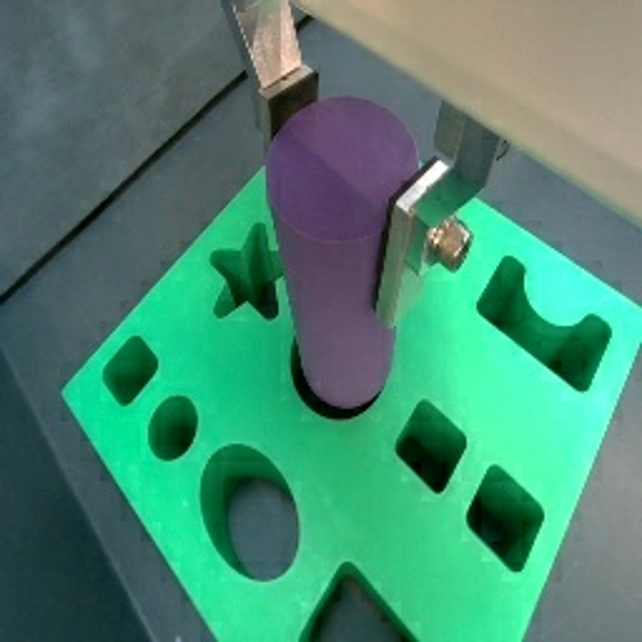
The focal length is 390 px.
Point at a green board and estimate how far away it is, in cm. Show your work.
Position in the image: (452, 500)
Endpoints: (119, 328), (573, 509)
Size in pixels = sqrt((573 - 119)^2 + (509 - 328)^2) = 489 px
Actual size: about 24.3 cm
Distance from the camera = focal length * actual size / size in pixels = 390 * 24.3 / 489 = 19.4 cm
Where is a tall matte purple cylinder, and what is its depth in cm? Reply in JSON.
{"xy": [334, 169], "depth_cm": 12.3}
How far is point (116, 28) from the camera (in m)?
0.33
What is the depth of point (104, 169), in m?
0.33
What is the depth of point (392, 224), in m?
0.11
